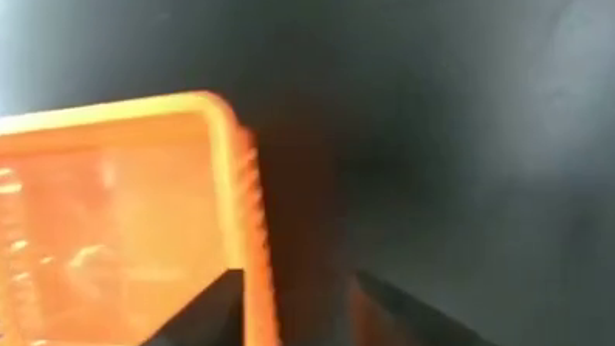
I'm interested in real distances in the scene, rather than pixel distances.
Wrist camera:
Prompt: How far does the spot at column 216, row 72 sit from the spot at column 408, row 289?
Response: 4 inches

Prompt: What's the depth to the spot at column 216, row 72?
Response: 8 inches

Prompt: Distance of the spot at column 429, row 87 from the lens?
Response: 7 inches

